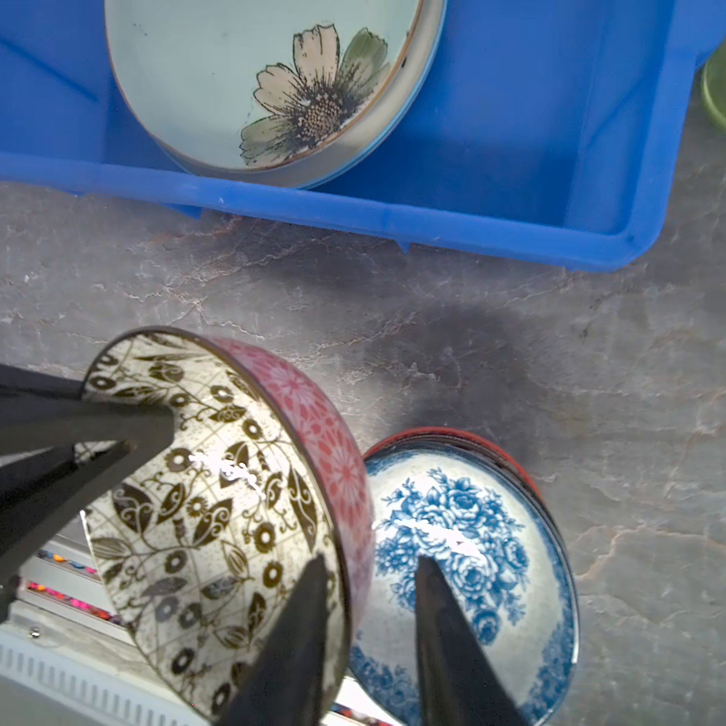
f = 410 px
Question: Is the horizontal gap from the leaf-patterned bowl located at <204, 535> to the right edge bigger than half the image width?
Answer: yes

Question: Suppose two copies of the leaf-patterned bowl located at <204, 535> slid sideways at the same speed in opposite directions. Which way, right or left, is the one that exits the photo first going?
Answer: left

